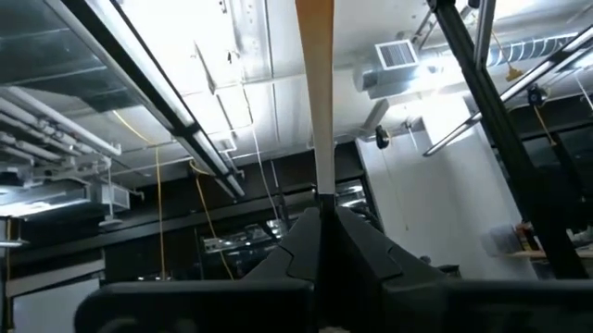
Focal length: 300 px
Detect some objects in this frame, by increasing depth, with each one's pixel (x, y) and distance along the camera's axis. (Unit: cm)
black metal beam: [533, 191], 53.3 cm
black metal beam: [77, 14], 128.3 cm
linear ceiling light: [103, 25], 136.5 cm
linear ceiling light: [566, 55], 232.2 cm
white pipe: [16, 92], 235.3 cm
white pipe: [7, 107], 242.3 cm
white pipe: [4, 118], 250.1 cm
white pipe: [6, 138], 268.0 cm
silver ventilation duct: [371, 76], 305.3 cm
silver ventilation duct: [56, 197], 373.6 cm
black ceiling camera: [537, 96], 456.1 cm
black ceiling camera: [382, 136], 460.2 cm
black metal beam: [252, 212], 474.3 cm

